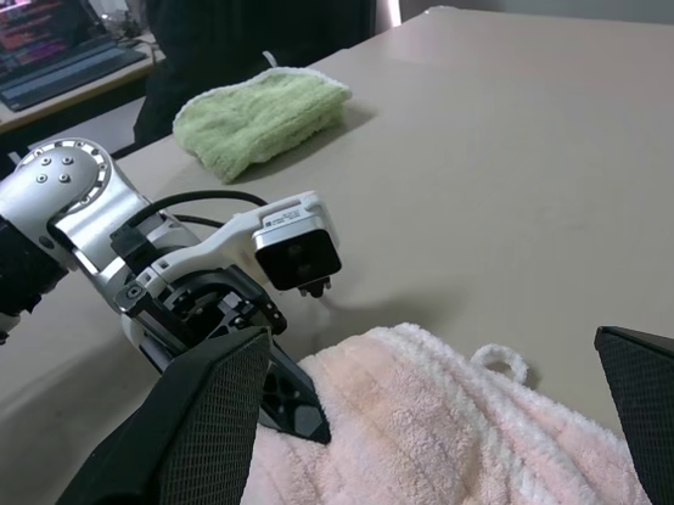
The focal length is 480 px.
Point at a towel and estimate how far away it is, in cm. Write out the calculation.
Pixel: (234, 127)
Endpoints: (188, 152), (327, 76)
Size in the image = √((327 − 188)² + (152 − 76)²) = 158 px
True size ≈ 17.6 cm
Distance = focal length × true size ÷ size in the image = 480 × 17.6 ÷ 158 = 53.5 cm
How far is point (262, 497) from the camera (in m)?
0.169
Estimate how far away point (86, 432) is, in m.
0.302
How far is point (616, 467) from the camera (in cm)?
16.7
